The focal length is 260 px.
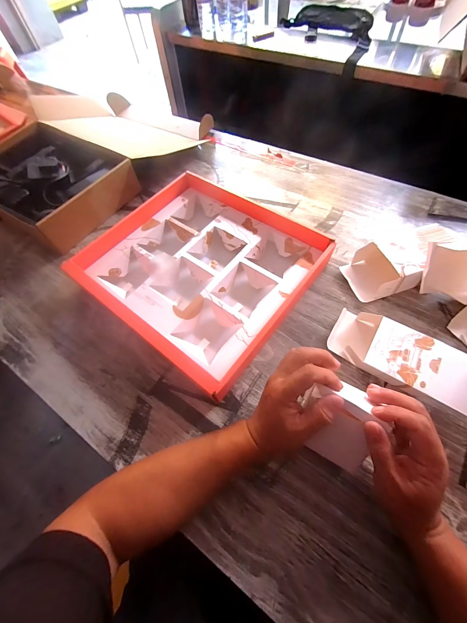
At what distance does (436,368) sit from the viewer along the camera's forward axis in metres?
0.36

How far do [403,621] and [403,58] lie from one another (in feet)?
4.70

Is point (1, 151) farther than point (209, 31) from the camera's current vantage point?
No

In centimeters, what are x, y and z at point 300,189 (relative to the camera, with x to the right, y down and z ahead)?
(16.2, -29.8, 63.7)

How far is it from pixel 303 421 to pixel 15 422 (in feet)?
4.45

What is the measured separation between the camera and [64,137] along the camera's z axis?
2.205 feet

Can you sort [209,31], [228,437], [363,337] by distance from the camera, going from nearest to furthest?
[228,437] → [363,337] → [209,31]

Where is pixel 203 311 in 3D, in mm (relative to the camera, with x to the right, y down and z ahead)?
(-52, 0, 466)

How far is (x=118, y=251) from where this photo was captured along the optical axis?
0.52 meters

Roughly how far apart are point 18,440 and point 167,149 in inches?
50.04

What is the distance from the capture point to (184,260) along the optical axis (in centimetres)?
51.5

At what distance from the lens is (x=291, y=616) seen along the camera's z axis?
297mm

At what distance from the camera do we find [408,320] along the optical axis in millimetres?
449

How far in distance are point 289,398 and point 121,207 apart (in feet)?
1.96

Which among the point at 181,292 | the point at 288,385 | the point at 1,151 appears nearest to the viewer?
the point at 288,385

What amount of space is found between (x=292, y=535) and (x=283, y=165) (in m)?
0.75

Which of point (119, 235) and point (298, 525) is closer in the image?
point (298, 525)

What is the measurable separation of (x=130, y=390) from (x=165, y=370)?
6.2 centimetres

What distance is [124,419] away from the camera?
0.41 m

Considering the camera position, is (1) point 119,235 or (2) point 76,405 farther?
(1) point 119,235

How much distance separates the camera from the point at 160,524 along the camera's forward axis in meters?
0.30

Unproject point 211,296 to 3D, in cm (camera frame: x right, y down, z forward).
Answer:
(-3.9, -2.6, 45.6)

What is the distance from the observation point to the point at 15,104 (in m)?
1.04
